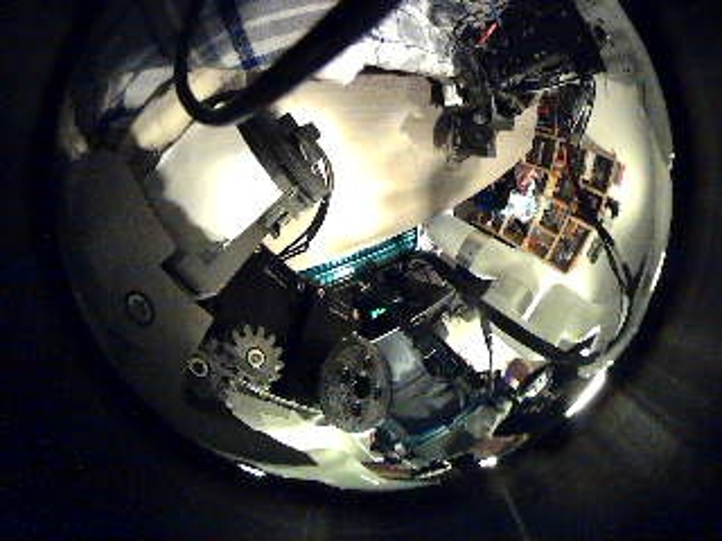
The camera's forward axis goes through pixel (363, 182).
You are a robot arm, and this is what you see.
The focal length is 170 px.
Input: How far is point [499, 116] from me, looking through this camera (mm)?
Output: 175 millimeters
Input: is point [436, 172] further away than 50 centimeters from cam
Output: nope
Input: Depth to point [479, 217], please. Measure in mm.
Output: 2146 millimeters
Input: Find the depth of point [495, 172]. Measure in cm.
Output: 38.7 centimeters
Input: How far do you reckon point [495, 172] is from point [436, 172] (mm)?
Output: 261 millimeters
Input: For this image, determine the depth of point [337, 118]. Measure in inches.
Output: 6.8 inches
